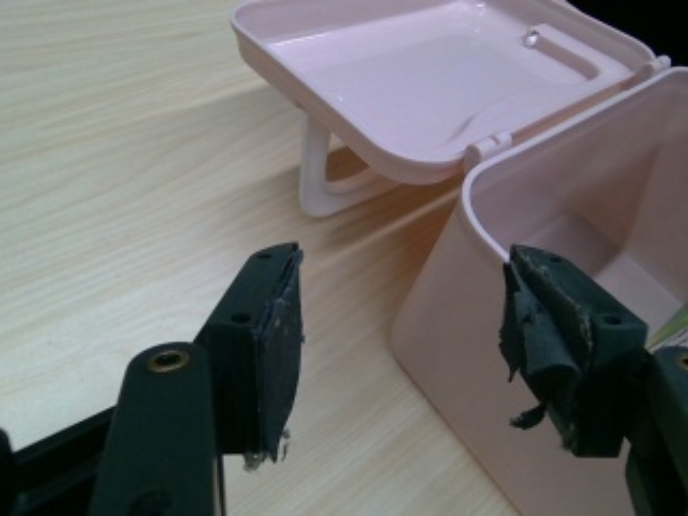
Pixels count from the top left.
Query: Not the pixel distance, the real one: how far is the surface at (493, 323) from the surface at (353, 121) (metres)? Format: JSON
Result: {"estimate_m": 0.101}
Query: Where in the image do you see the pink box, and how far from the camera (in metres)? Format: JSON
Result: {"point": [652, 194], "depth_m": 0.306}
